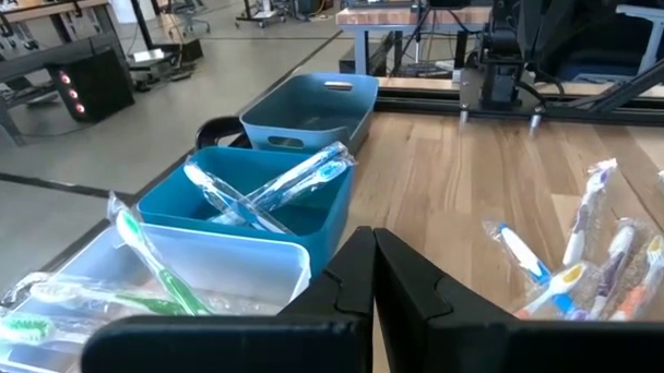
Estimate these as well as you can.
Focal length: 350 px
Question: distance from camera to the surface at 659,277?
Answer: It's roughly 29.1 centimetres from the lens.

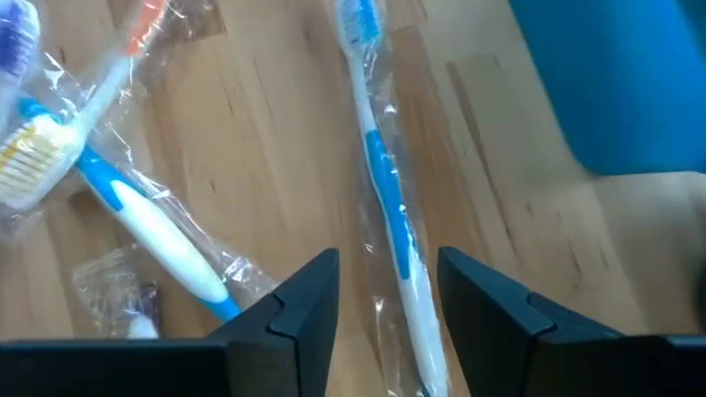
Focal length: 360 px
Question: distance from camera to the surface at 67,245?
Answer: It's roughly 13.2 centimetres from the lens.

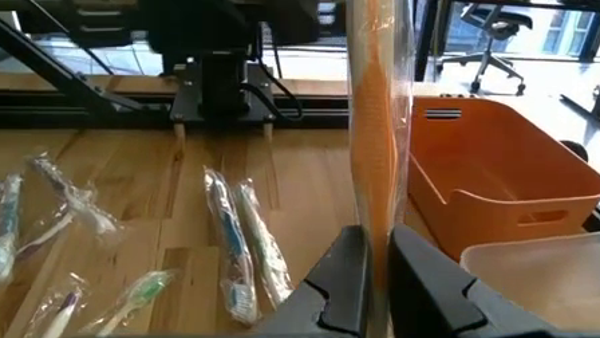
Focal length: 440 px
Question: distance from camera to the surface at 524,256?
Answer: It's roughly 29.6 centimetres from the lens.

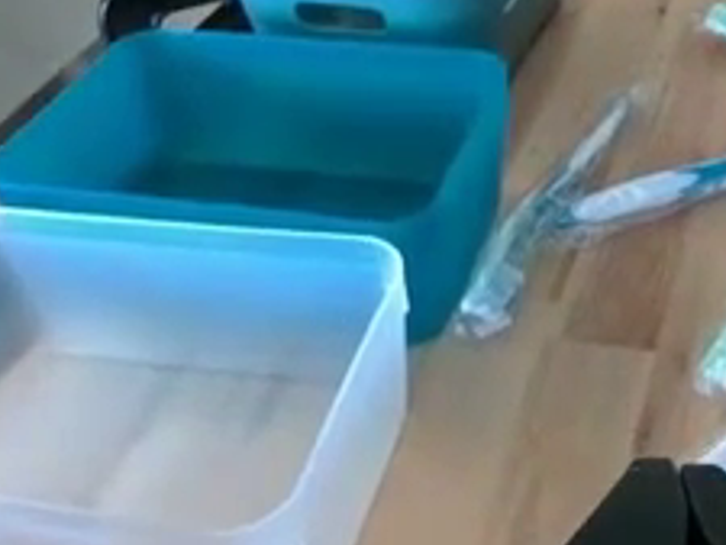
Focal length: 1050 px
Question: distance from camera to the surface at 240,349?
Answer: It's roughly 42.7 centimetres from the lens.

